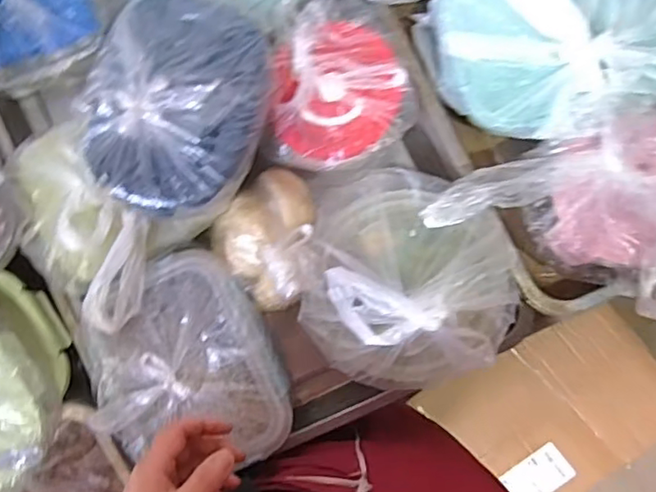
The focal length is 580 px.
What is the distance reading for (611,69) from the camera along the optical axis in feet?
1.696

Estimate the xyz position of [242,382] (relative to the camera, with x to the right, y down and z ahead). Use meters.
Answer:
(-0.077, 0.120, 0.494)

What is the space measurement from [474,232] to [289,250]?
155 mm

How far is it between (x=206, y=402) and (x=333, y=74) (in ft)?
0.986

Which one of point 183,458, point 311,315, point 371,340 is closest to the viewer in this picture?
point 183,458

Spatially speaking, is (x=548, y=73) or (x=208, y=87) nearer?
(x=208, y=87)

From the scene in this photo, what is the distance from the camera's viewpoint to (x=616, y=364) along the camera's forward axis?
114.3 cm

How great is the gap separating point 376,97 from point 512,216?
0.528 ft

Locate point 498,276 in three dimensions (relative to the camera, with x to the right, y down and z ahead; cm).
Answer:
(13.5, 2.8, 51.7)

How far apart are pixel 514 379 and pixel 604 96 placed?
702 millimetres

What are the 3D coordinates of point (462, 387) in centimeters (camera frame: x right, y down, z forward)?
(23.2, 25.9, 109.3)

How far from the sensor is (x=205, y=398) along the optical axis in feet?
1.590

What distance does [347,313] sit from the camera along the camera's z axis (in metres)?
0.455

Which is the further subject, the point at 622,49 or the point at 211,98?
the point at 622,49

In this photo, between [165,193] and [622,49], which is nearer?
[165,193]

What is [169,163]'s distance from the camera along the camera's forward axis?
1.496ft

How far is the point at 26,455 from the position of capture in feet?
1.321

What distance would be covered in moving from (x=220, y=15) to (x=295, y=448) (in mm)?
380

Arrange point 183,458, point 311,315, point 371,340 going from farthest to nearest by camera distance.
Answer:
point 311,315 > point 371,340 > point 183,458

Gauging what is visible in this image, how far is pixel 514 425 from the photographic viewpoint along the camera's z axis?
1.111 meters

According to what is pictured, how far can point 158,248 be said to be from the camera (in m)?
0.502

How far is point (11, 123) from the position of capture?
0.557m

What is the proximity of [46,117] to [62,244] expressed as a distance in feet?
0.582
